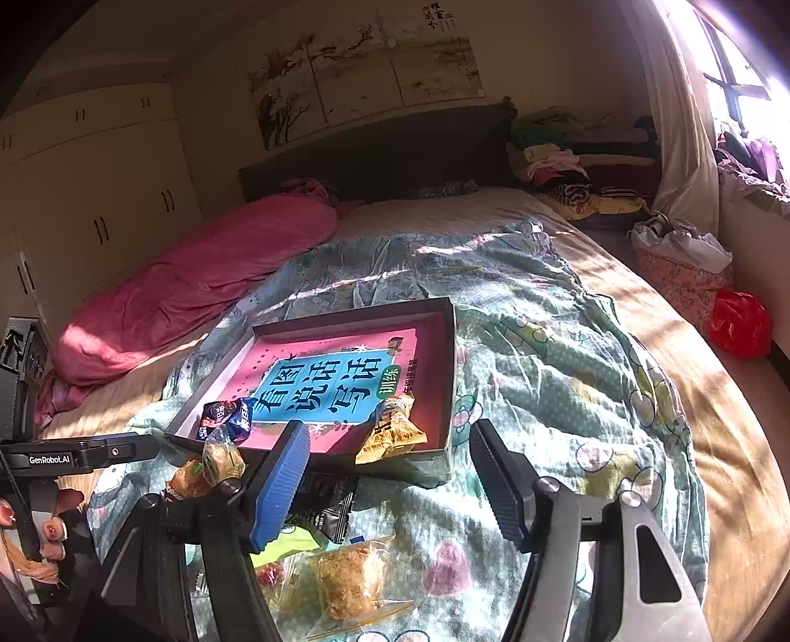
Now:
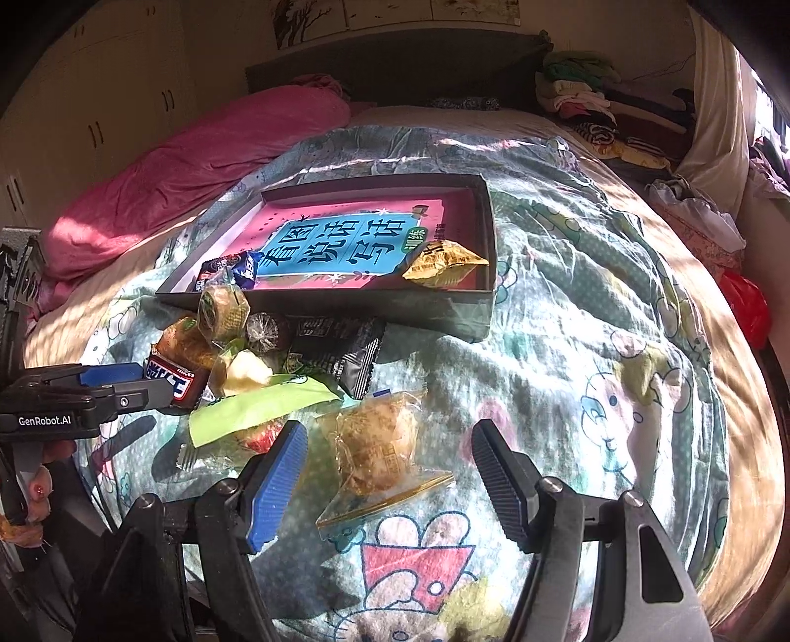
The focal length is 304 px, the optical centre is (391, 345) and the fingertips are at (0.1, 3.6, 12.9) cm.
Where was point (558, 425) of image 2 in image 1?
[509, 558]
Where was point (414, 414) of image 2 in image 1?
[382, 557]
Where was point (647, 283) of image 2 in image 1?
[617, 381]
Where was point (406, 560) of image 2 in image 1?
out of view
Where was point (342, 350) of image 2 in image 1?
[321, 506]
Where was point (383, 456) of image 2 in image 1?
[352, 593]
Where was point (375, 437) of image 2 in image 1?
[346, 580]
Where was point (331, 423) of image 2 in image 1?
[316, 565]
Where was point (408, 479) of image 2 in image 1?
[375, 610]
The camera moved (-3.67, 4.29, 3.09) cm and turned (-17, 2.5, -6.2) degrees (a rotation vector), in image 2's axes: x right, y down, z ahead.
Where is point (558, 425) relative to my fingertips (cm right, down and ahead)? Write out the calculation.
Match in image 1: (509, 558)
Lens distortion: large, but it has little effect on this depth
Without the rotation = (509, 558) rotated by (17, -2.5, 6.2) degrees = (463, 451)
Shift in x = 463 - 558 = -95 px
Pixels from centre = 463 - 391 = 72 px
Depth = (focal length * move right - pixels from centre * move ahead) / shift = (304 * (-3.67) - 72 * 3.09) / (-95) = (-1115.68 - 222.48) / (-95) = -1338.16 / (-95) = 14.1 cm
Right of the camera ~ 8.9 cm
Down from the camera ~ 4.3 cm
Offset = (right, down, depth) - fingertips = (8.9, 4.3, 14.1) - (0.1, 3.6, 12.9) = (8.8, 0.7, 1.2) cm
Between the fingers? no
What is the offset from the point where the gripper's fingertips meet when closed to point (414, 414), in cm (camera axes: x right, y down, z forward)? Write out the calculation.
Match in image 1: (382, 557)
Lens distortion: too large to triangulate
Depth by eye ~ 16.4 cm
Right of the camera = (x - centre x) * depth / focal length = (414 - 391) * 16.4 / 304 = 1.2 cm
Down from the camera = (y - centre y) * depth / focal length = (414 - 345) * 16.4 / 304 = 3.7 cm
Offset = (right, down, depth) - fingertips = (1.2, 3.7, 16.4) - (0.1, 3.6, 12.9) = (1.1, 0.1, 3.5) cm
Between the fingers? no
